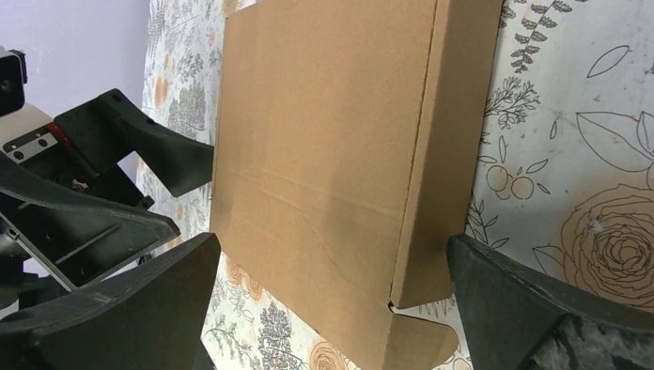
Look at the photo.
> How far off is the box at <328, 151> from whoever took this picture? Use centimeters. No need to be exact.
19cm
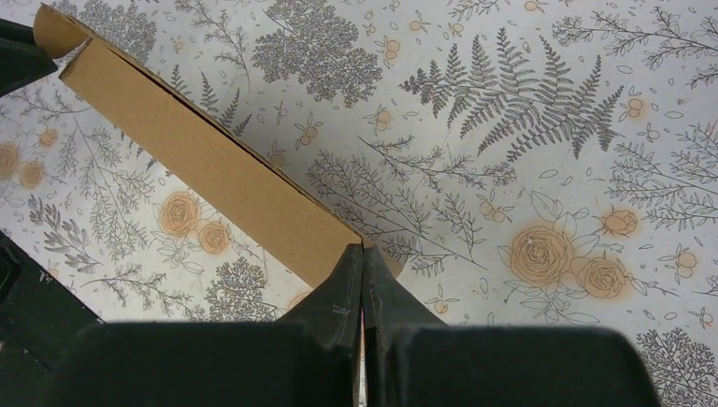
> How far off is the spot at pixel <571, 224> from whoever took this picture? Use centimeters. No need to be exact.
27cm
